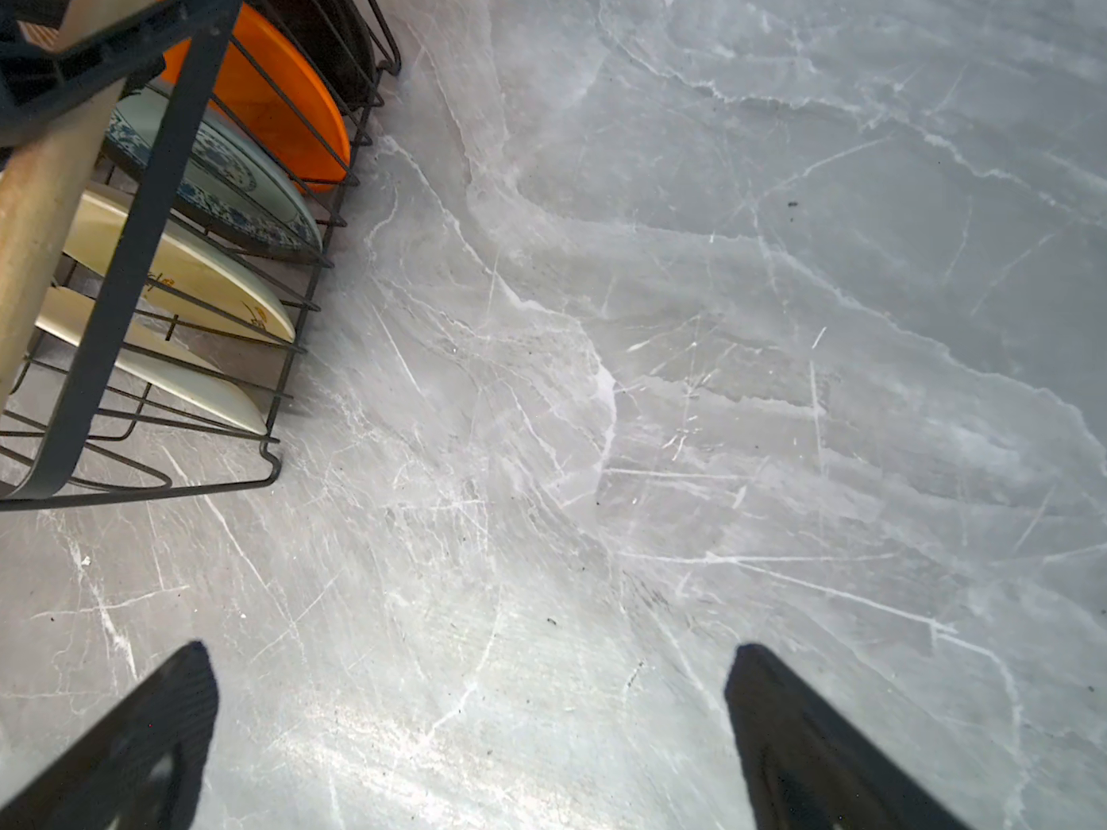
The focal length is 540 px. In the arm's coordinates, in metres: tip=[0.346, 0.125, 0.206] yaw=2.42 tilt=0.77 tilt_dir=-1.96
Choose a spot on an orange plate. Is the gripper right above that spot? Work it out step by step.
Orange plate: pixel (261, 42)
Where the gripper would land: (587, 566)
Offset right in the image: about -0.129 m
Offset up in the image: about 0.230 m
Image right, in the arm's axes = (cos(yaw), sin(yaw)) = (cos(2.42), sin(2.42)) = (-0.751, 0.661)
Image up, in the arm's axes = (-sin(yaw), cos(yaw)) = (-0.661, -0.751)
Move = offset right * image right + offset up * image up = -0.129 * (-0.751, 0.661) + 0.230 * (-0.661, -0.751) = (-0.055, -0.258) m
Target = tip + move = (0.346, 0.125) + (-0.055, -0.258) = (0.291, -0.133) m
Length of the move = sqrt((-0.055)^2 + (-0.258)^2) = 0.264 m
Lined up (within 0.02 m)? 0.264 >= 0.02, so no
